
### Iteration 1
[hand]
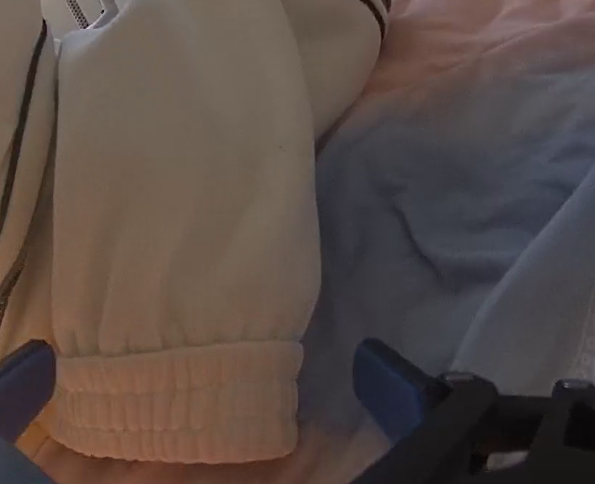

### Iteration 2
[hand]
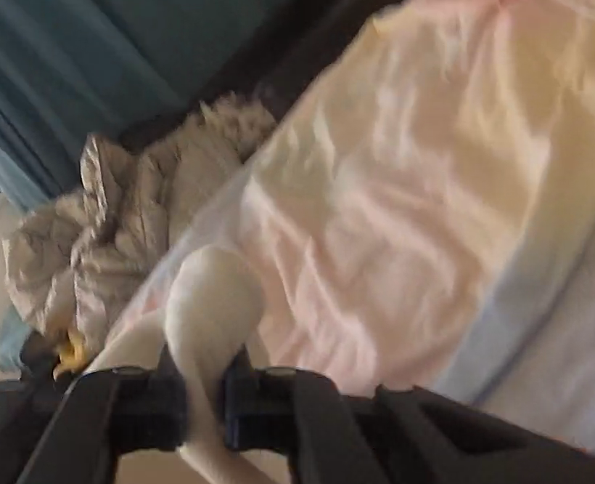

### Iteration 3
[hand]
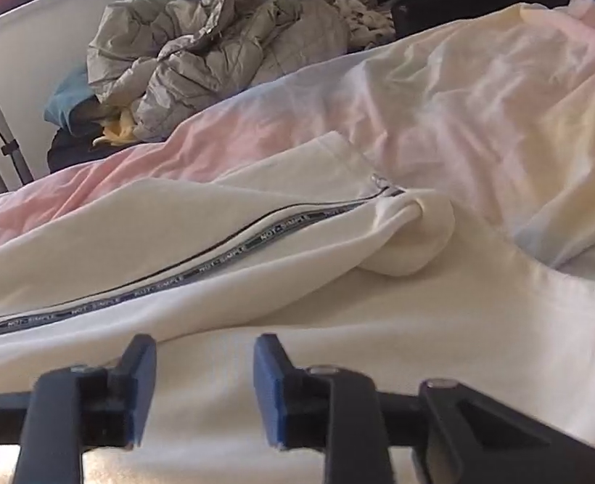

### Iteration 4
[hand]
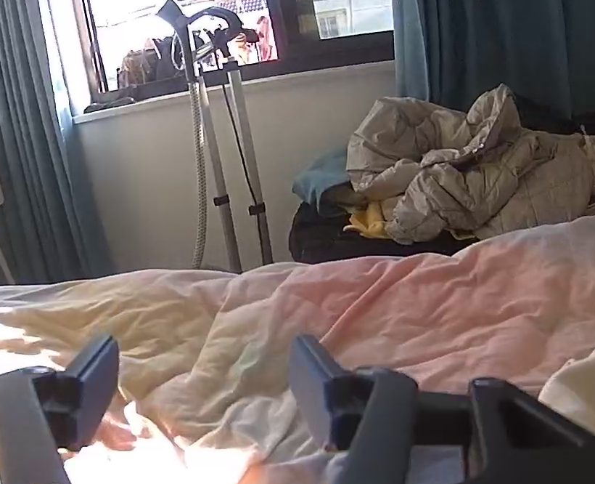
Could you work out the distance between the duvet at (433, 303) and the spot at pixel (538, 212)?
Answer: 68.8 cm.
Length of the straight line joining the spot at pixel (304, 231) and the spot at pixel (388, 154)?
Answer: 31.6 cm.
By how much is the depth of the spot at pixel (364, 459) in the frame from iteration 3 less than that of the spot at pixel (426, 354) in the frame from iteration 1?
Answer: 11.3 cm.
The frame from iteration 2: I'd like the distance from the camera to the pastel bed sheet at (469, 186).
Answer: 39.7 cm.
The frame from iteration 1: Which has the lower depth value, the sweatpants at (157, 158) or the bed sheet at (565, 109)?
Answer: The sweatpants.
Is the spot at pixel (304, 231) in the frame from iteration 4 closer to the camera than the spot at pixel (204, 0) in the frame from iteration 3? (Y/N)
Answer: N.
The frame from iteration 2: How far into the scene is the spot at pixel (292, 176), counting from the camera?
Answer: 59.3 cm.
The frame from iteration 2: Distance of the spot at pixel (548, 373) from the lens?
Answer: 25.9 cm.
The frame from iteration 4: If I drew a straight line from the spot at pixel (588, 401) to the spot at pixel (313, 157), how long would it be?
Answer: 153.4 cm.
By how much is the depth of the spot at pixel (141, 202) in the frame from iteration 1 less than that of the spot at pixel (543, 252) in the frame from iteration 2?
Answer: 12.2 cm.
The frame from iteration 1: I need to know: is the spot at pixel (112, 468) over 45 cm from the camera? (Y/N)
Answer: N.
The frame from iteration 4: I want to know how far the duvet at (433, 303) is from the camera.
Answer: 64.7 cm.
